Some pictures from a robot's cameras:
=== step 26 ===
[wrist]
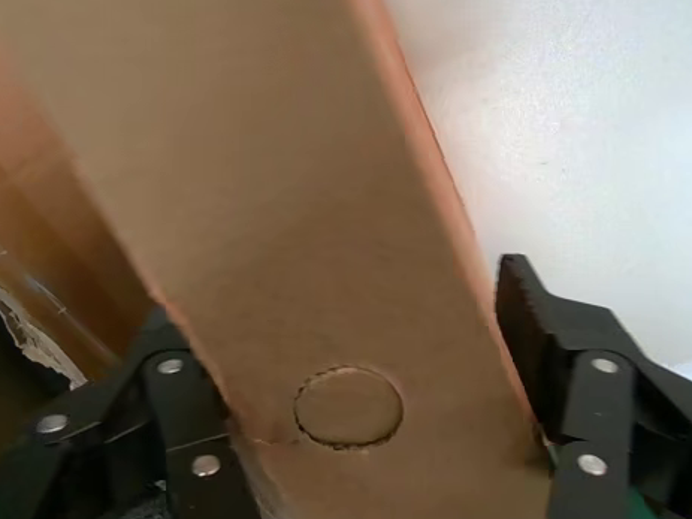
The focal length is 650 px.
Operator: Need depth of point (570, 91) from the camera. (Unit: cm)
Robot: 31.0 cm.
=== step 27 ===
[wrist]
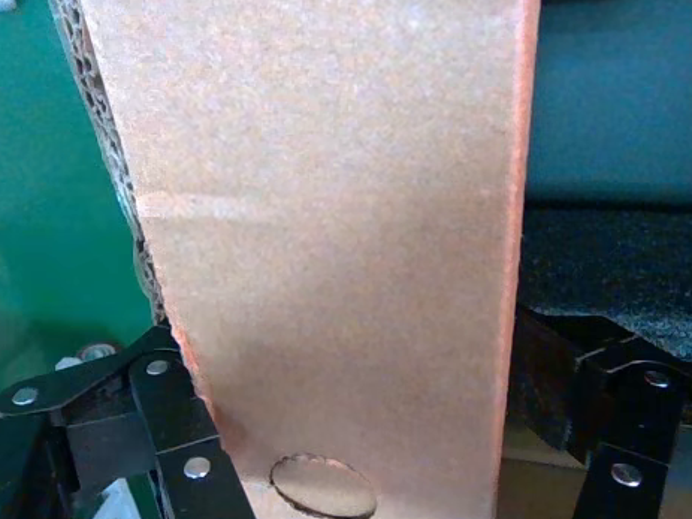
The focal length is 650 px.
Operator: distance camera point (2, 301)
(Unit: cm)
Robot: 117.0 cm.
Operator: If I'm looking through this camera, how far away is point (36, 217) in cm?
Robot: 100.2 cm.
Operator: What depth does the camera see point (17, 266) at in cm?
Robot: 109.5 cm.
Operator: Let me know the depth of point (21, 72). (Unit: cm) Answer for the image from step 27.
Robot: 83.2 cm.
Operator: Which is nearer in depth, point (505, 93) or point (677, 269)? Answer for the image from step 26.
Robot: Point (505, 93).
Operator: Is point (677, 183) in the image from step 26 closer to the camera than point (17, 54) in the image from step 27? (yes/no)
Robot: Yes.
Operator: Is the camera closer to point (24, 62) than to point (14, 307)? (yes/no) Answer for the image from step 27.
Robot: Yes.
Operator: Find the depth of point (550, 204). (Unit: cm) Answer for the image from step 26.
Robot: 34.0 cm.
